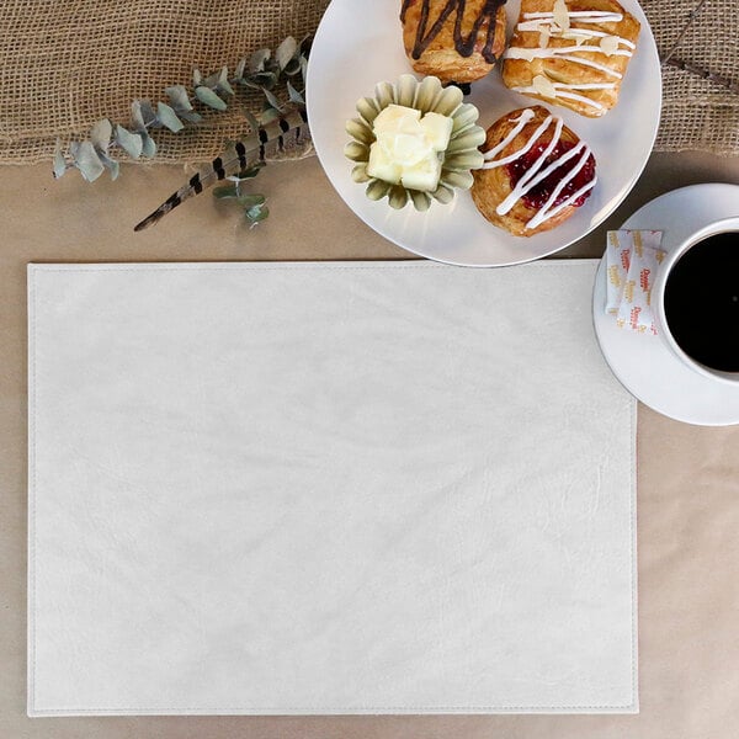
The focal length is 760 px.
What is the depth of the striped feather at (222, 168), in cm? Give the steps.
Edges: (135, 227), (309, 131)
Actual size ≈ 18.2 cm
Size in the image = √((309 − 135)² + (227 − 131)²) = 199 px
Depth = focal length × actual size ÷ size in the image = 760 × 18.2 ÷ 199 = 69.5 cm
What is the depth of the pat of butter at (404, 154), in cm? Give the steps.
Edges: (416, 109), (400, 186)
Actual size ≈ 6.0 cm
Size in the image = √((416 − 400)² + (186 − 109)²) = 79 px
Depth = focal length × actual size ÷ size in the image = 760 × 6.0 ÷ 79 = 57.7 cm
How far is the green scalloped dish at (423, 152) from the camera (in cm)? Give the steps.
Edges: (346, 144), (484, 143)
Actual size ≈ 10.8 cm
Size in the image = √((484 − 346)² + (144 − 143)²) = 138 px
Depth = focal length × actual size ÷ size in the image = 760 × 10.8 ÷ 138 = 59.5 cm
